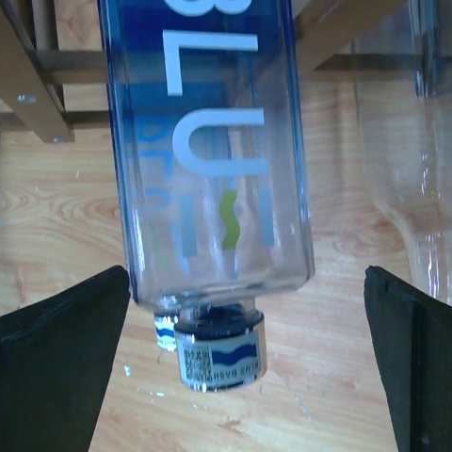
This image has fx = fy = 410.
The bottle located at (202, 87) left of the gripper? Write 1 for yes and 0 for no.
1

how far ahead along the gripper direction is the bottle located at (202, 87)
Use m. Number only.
0.028

